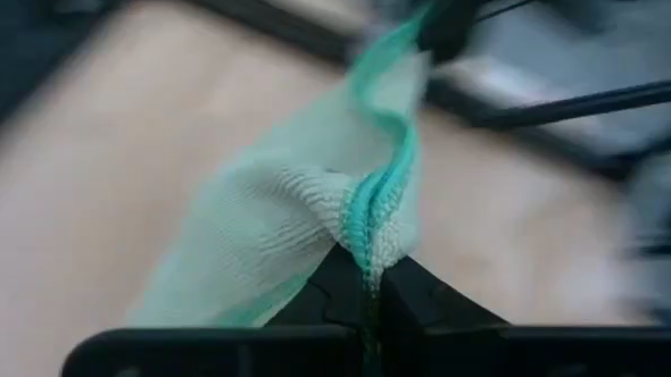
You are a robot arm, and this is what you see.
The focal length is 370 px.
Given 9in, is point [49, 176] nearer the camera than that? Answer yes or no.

no

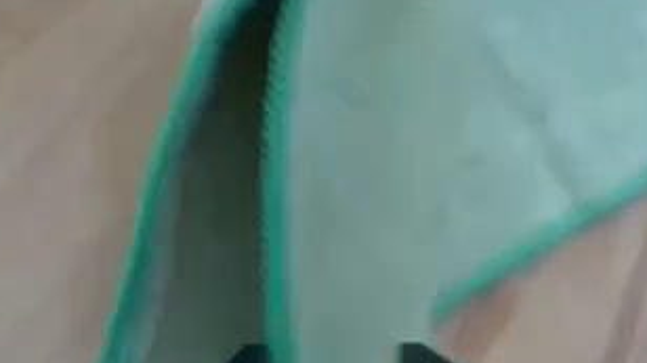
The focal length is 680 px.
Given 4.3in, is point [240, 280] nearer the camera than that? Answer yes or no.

no

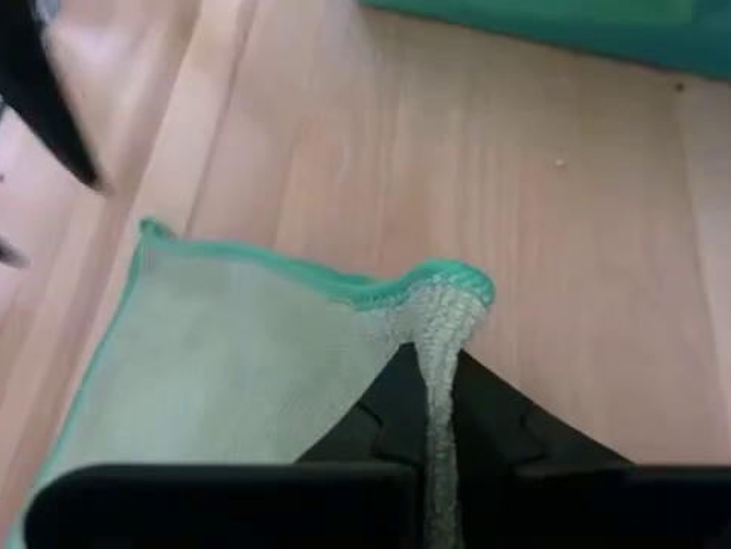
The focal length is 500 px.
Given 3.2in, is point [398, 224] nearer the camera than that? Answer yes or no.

no

